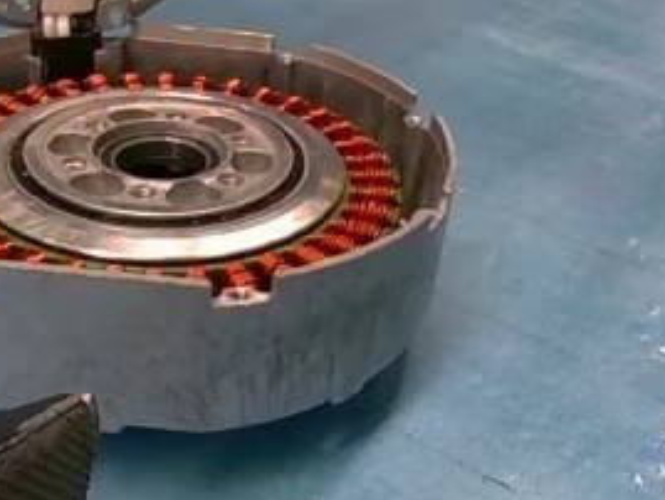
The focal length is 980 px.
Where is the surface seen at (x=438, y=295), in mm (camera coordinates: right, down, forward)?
(19, 8, 174)

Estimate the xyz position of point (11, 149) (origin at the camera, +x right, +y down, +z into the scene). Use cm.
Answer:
(-4.8, -1.5, 14.6)

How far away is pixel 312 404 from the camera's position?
128 mm

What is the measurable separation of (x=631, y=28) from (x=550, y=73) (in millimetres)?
57

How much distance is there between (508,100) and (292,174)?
0.362 feet

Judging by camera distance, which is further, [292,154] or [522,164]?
[522,164]

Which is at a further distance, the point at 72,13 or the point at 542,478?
the point at 72,13

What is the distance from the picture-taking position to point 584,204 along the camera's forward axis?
8.19 inches

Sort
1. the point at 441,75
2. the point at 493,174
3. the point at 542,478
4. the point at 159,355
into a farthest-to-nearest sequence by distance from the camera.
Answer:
the point at 441,75 → the point at 493,174 → the point at 542,478 → the point at 159,355

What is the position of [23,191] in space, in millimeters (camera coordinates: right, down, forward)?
(-43, -8, 137)

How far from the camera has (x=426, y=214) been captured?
0.13 m

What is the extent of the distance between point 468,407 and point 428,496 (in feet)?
0.07

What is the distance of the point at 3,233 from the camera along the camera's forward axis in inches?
5.14

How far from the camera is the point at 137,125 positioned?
0.16 metres

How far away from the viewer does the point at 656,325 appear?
17.5cm

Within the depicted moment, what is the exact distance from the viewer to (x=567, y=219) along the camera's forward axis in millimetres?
202

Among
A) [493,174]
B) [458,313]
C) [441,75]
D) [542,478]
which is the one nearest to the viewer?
[542,478]

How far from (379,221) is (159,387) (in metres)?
0.04

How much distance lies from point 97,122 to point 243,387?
0.190 feet

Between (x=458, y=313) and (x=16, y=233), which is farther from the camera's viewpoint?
(x=458, y=313)

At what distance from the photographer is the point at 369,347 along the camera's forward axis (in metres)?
0.13

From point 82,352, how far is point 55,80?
2.98 inches

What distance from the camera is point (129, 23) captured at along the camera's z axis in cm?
17.8
